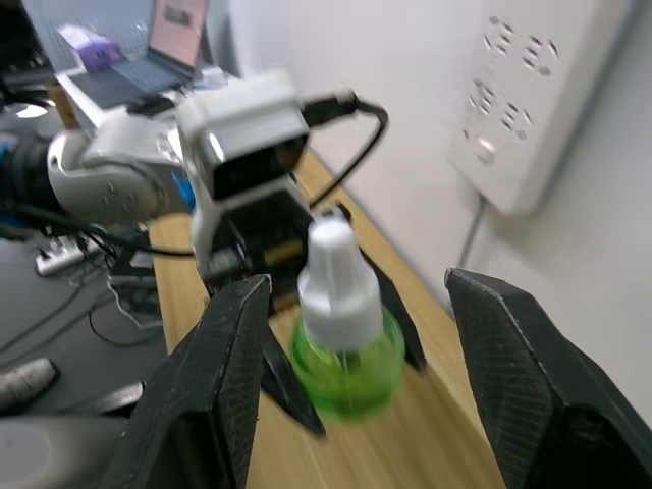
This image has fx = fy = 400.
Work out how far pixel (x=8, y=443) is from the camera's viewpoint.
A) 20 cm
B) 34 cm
B) 34 cm

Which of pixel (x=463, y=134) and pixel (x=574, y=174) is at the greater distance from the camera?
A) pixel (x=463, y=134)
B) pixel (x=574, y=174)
A) pixel (x=463, y=134)

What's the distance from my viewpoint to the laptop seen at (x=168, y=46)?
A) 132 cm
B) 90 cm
B) 90 cm

